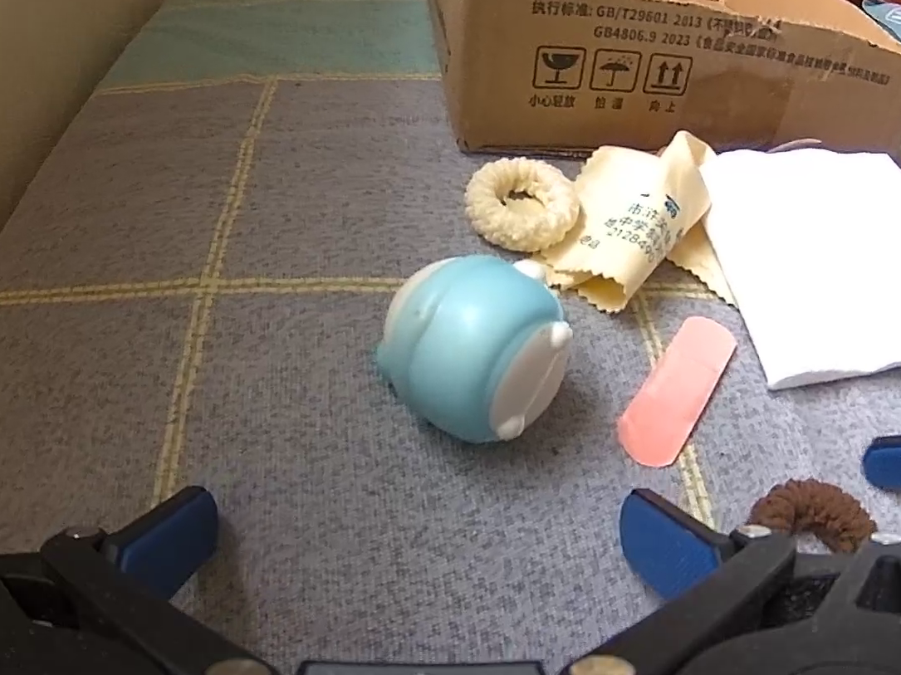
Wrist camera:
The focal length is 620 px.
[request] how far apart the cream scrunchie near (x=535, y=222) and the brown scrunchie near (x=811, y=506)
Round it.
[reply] Roughly 0.13 m.
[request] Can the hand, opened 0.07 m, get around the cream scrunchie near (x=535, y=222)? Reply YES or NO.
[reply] YES.
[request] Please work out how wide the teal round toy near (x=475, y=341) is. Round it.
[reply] Roughly 0.05 m.
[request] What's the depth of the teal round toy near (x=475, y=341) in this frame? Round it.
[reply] Roughly 0.14 m.
